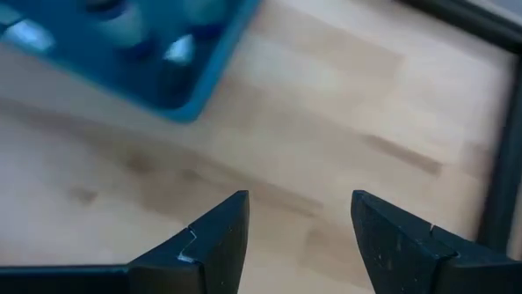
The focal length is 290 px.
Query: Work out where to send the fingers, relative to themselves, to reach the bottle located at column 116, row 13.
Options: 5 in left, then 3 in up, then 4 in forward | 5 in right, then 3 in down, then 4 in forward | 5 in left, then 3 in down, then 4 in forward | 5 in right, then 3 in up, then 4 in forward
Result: 5 in left, then 3 in up, then 4 in forward
